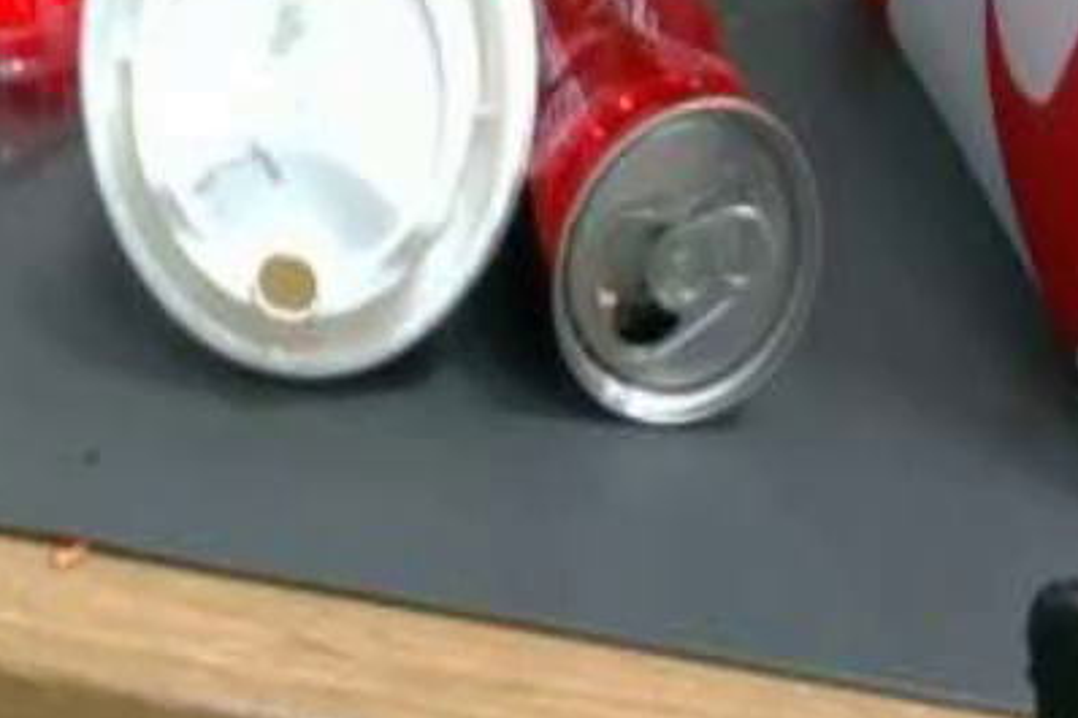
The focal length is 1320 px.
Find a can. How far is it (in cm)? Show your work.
Position in the image: (673, 191)
Edge pixels: (531, 158), (767, 111)
Apparent span = √((767 − 531)² + (158 − 111)²) = 241 px
Real span ≈ 4.5 cm
Depth = focal length × real span / apparent span = 1320 × 4.5 / 241 = 24.6 cm
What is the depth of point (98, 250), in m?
0.31
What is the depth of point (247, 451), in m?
0.26
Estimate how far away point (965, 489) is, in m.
0.26
